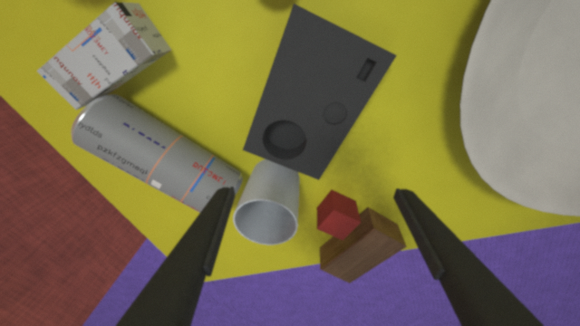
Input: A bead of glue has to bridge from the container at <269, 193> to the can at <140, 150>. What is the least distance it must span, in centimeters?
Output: 0.5
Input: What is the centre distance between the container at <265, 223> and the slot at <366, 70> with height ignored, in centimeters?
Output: 13.6
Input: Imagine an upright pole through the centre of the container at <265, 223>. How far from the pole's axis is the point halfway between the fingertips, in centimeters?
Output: 9.1
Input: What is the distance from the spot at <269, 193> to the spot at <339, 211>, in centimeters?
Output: 7.9
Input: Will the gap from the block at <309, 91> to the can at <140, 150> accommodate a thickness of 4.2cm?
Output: Nope.
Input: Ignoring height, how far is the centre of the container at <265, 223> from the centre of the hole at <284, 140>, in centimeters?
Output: 5.9
